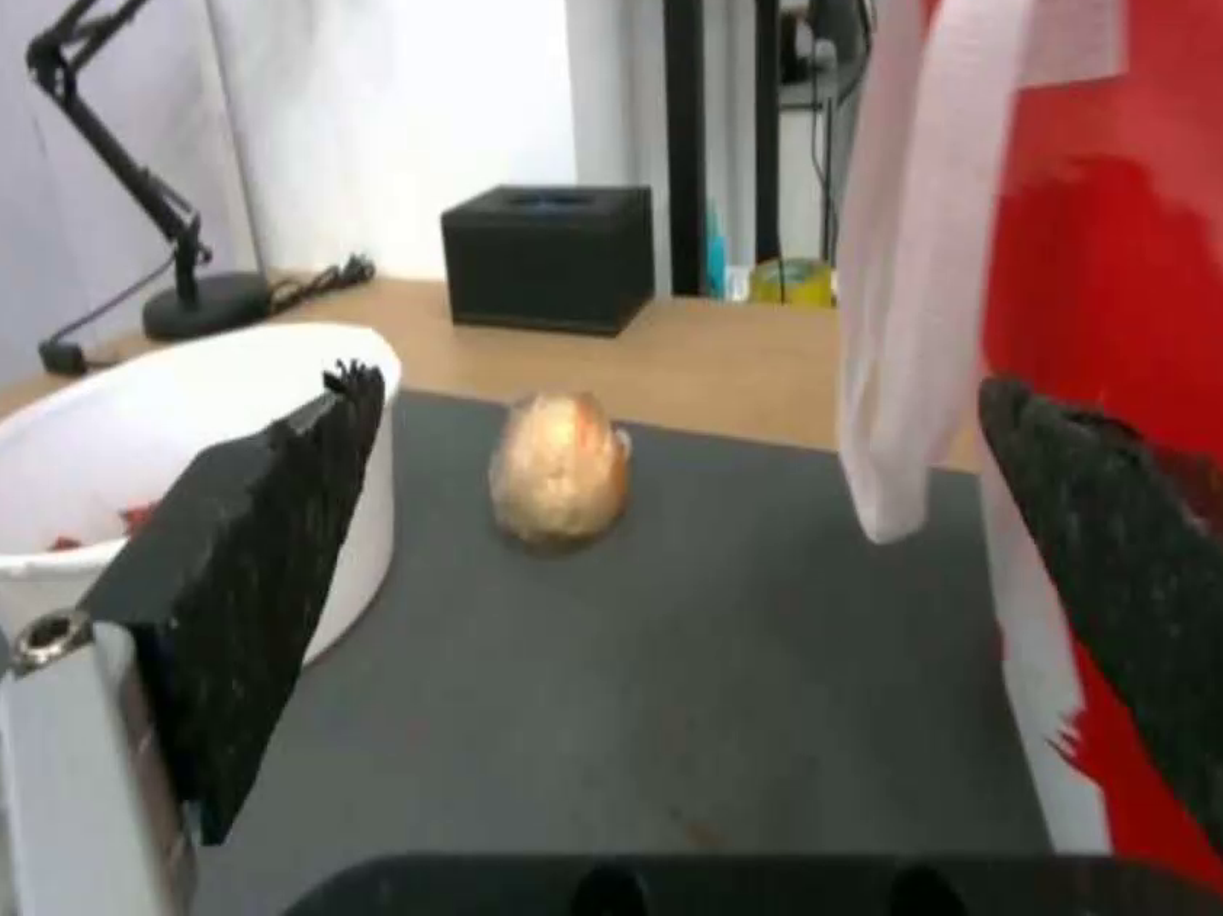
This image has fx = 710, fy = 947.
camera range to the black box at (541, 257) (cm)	72.2
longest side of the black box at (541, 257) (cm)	22.4
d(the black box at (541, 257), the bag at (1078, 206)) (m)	0.614
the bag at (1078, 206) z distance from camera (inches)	5.4
